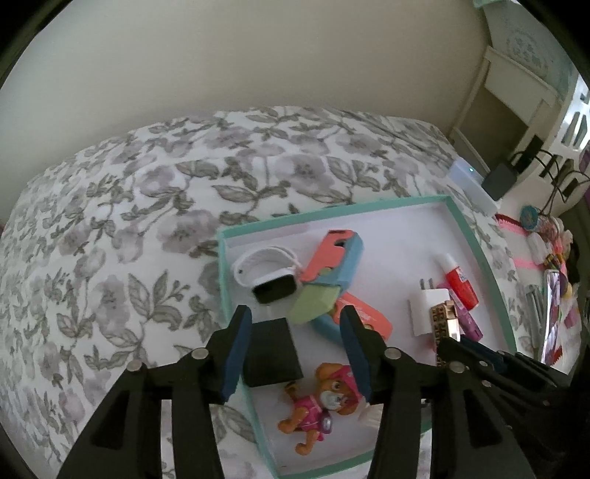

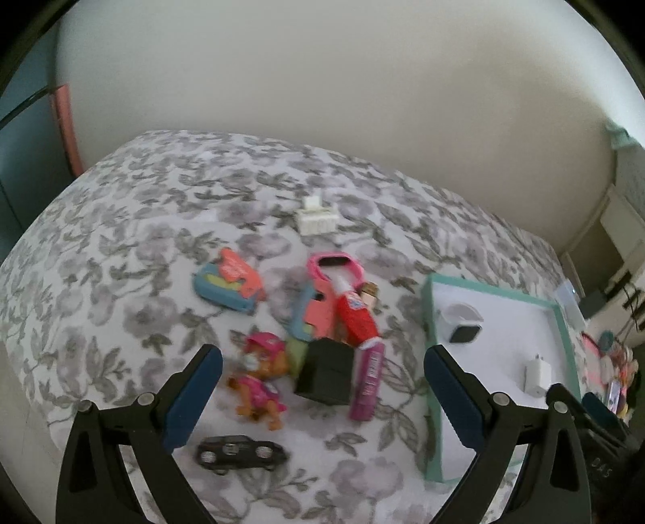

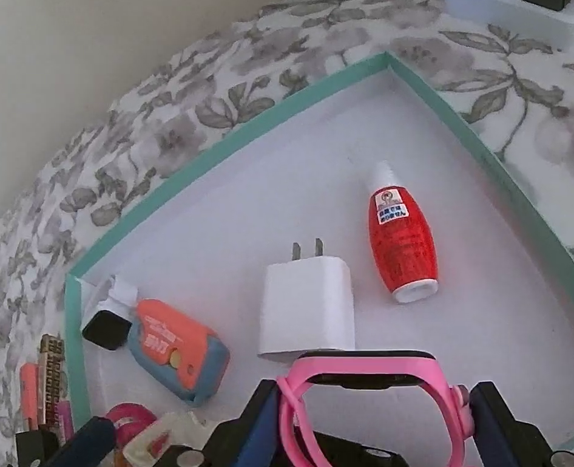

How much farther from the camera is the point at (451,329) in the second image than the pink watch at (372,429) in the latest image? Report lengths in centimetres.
9.6 centimeters.
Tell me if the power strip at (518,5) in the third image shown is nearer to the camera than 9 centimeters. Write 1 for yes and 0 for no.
0
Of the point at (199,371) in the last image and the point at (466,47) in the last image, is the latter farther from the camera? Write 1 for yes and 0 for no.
1
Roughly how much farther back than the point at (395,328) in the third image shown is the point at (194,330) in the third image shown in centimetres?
3.1 centimeters.
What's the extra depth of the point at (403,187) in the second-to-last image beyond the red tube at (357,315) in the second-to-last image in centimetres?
22.7 centimeters.
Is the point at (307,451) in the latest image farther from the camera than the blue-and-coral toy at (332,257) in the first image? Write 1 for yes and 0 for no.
0
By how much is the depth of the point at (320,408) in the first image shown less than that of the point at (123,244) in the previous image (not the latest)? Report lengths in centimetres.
13.3 centimeters.
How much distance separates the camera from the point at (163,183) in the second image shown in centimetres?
37.6 centimeters.
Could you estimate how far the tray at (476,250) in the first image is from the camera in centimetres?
21.9 centimeters.
